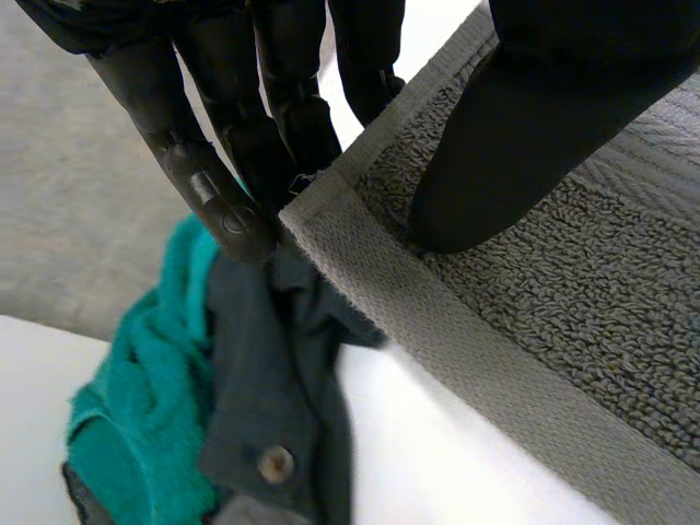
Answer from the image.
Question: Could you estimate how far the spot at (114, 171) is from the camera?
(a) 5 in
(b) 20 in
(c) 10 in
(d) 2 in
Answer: (b) 20 in

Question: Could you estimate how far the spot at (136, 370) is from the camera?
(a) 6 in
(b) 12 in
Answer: (b) 12 in

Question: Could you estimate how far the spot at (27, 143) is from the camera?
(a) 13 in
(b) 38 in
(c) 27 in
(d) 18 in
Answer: (d) 18 in

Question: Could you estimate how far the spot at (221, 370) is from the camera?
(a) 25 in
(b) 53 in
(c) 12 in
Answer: (c) 12 in

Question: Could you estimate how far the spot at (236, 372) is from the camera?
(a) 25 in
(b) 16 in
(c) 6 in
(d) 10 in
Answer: (d) 10 in

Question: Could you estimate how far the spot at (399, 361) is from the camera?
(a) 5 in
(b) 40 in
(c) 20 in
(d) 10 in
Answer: (d) 10 in

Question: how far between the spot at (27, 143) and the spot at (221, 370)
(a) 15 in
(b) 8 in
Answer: (a) 15 in

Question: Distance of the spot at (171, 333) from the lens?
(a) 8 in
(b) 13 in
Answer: (b) 13 in

